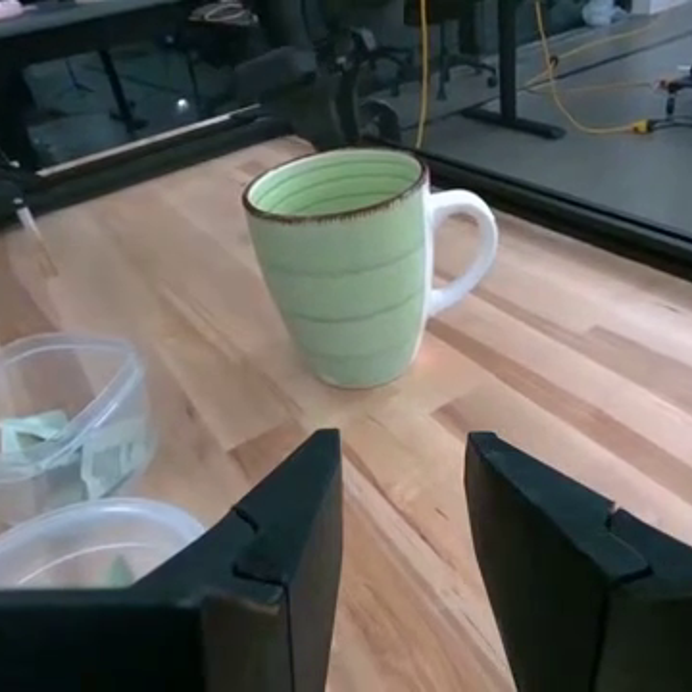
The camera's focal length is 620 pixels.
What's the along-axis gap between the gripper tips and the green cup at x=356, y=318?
0.192 m.

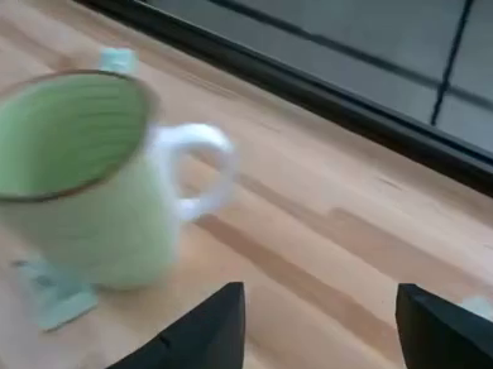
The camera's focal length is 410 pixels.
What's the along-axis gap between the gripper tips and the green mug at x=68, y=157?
0.118 m.

